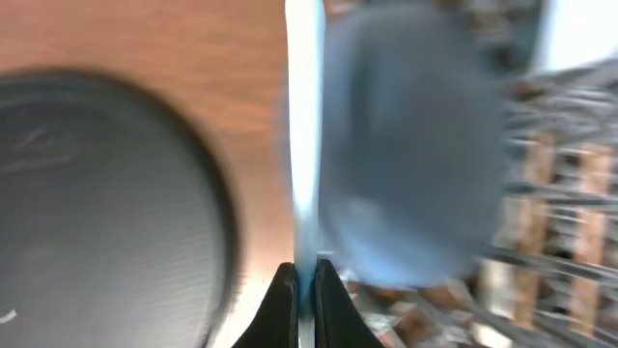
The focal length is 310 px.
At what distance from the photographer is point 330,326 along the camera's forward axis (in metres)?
0.063

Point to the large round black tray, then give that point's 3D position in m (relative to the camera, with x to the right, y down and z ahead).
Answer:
[97,193], at (-0.201, 0.020, 0.299)

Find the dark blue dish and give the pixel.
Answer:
(406,165)

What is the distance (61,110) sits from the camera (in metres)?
0.304

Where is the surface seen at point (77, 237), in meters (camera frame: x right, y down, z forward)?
(-0.218, 0.061, 0.296)

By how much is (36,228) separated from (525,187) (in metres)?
0.470

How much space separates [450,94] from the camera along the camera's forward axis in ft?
0.667

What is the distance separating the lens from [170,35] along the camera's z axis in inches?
12.51

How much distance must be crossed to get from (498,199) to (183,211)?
267mm

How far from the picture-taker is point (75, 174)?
300 millimetres

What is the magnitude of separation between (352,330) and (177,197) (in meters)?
0.274

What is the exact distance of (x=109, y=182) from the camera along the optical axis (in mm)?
300

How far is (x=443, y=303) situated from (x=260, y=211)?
0.196 meters

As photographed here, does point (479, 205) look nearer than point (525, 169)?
Yes

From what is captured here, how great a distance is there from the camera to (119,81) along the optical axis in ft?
1.025

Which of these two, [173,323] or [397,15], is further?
[173,323]

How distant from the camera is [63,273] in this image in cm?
29.3

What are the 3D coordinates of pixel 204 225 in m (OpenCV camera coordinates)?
(-0.097, 0.051, 0.299)

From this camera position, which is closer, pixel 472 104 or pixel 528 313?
pixel 472 104
